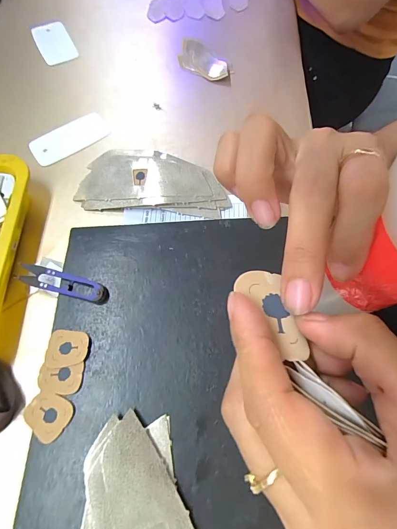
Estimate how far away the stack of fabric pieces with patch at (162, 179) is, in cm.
40.8
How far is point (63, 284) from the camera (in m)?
0.327
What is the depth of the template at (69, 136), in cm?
45.0
